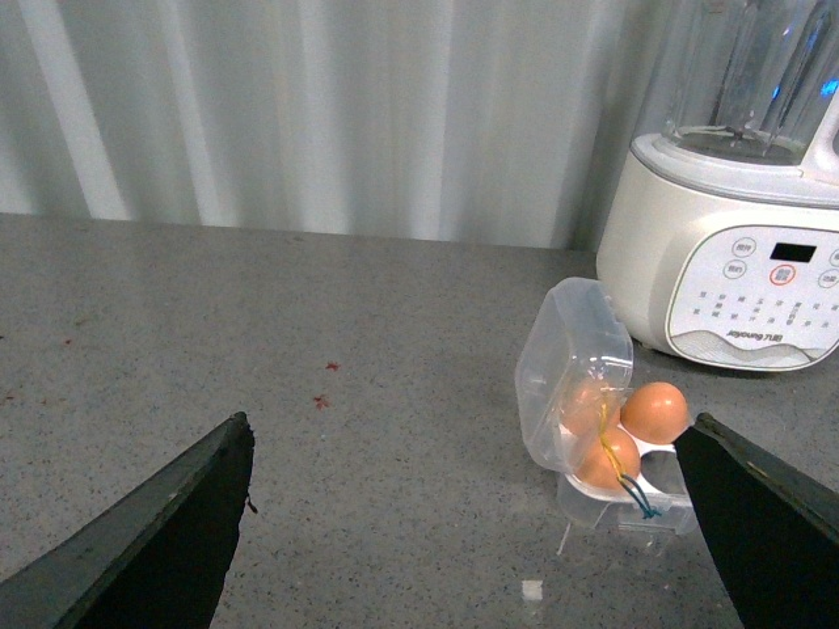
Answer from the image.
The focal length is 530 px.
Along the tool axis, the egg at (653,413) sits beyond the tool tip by 19.8 cm.
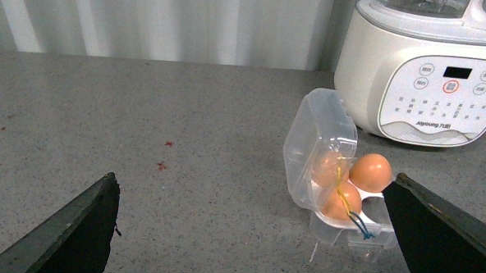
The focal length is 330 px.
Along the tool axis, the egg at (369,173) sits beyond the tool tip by 19.8 cm.
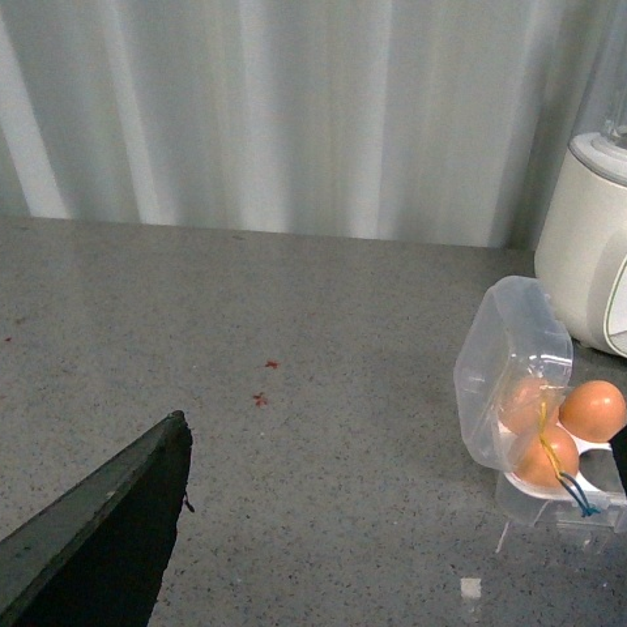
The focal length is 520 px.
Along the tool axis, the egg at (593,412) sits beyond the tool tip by 19.7 cm.
